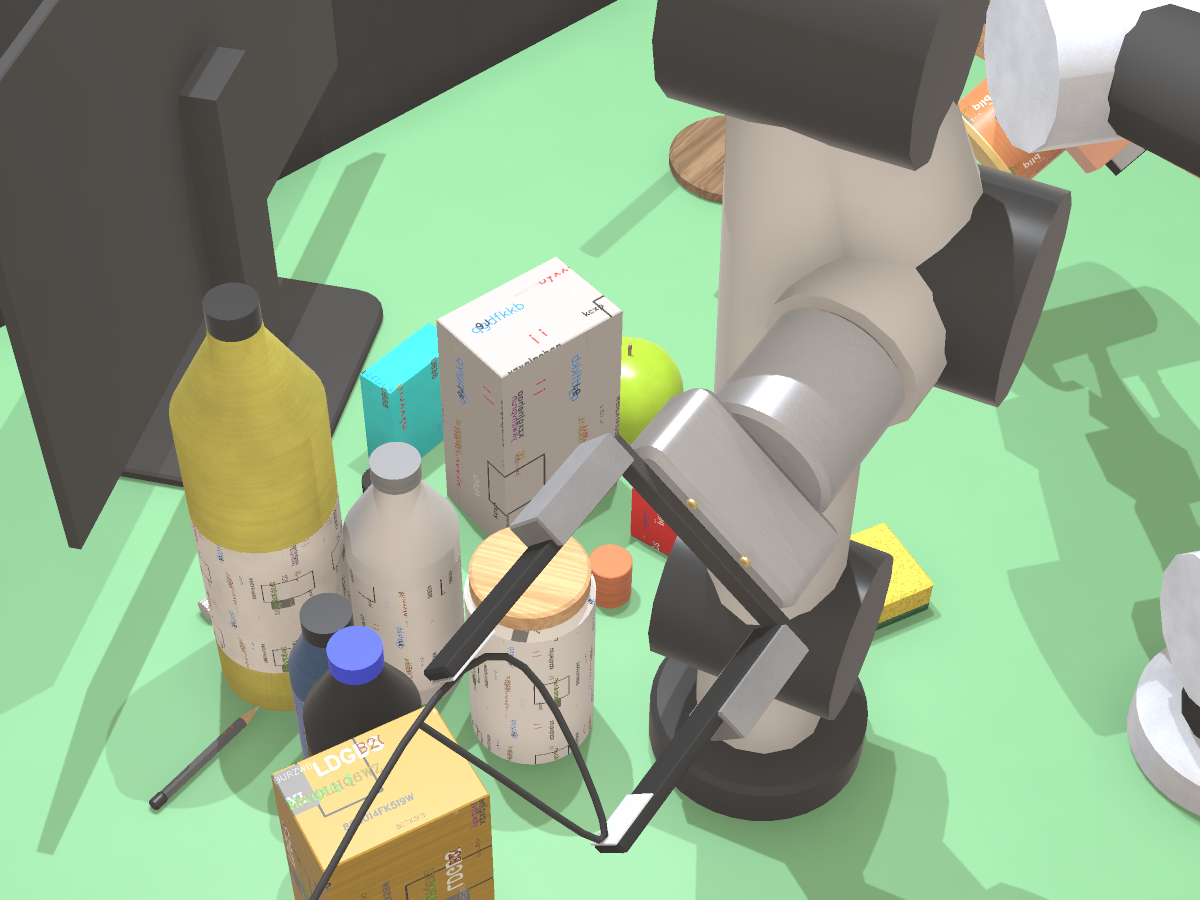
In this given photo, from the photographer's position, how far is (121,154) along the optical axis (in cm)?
113.7

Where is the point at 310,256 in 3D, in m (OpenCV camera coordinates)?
(-0.229, -0.153, 1.525)

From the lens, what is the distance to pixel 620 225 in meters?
1.56

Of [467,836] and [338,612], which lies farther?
[338,612]

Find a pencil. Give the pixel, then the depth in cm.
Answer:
[201, 760], 118.9 cm

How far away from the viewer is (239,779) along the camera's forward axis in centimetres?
118.9

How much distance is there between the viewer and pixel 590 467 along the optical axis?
2.546ft

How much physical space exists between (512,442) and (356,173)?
1.457 ft

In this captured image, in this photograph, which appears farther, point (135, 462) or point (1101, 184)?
point (1101, 184)

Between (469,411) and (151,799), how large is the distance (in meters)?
0.31

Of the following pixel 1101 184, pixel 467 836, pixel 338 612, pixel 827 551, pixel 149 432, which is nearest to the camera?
pixel 827 551

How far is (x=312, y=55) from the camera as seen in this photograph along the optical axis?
1457 mm

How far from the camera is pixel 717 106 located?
80.5 centimetres

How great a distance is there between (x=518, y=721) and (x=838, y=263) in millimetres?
424

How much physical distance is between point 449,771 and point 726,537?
0.26 metres

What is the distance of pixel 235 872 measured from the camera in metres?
1.14

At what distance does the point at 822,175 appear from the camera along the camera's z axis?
81.4 centimetres

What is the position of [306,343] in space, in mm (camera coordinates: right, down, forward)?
(-220, -80, 1442)

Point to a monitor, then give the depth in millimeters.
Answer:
(153, 219), 1202 millimeters
